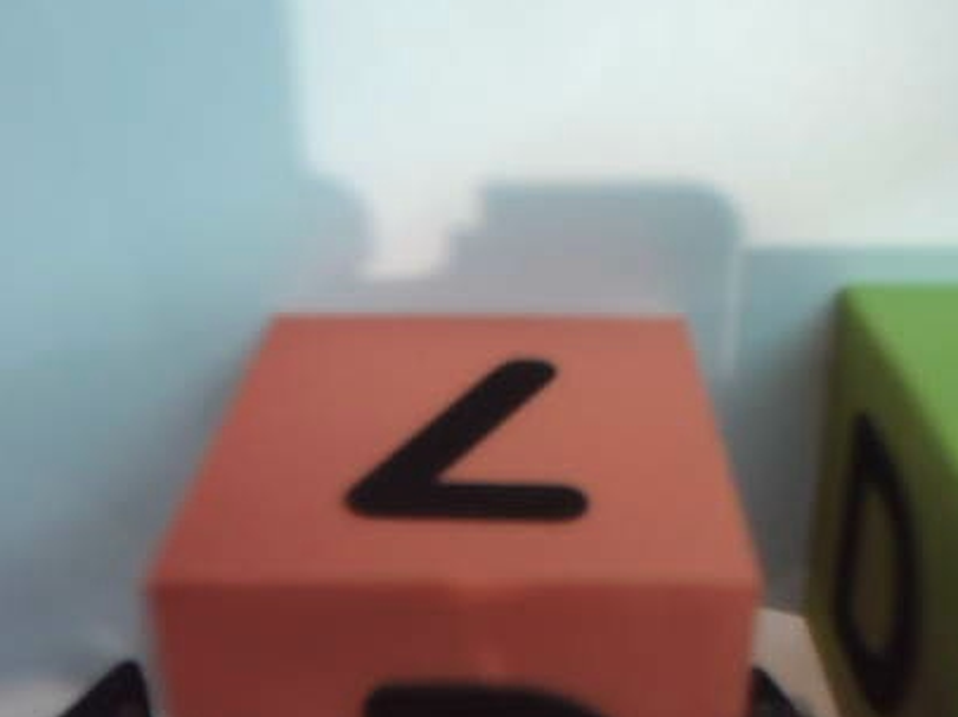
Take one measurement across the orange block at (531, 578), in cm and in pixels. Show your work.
Physical span ≈ 4.8 cm
Endpoints: (150, 578), (758, 578)
Apparent span = 758 - 150 = 608 px
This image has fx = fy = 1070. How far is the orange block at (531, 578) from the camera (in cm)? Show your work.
Depth = focal length · physical span / apparent span = 1070 · 4.8 / 608 = 8.4 cm
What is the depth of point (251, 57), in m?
0.117
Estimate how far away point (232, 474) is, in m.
0.097
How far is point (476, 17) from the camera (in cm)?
11.6
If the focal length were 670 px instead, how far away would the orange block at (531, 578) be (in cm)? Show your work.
Depth = focal length · physical span / apparent span = 670 · 4.8 / 608 = 5.3 cm
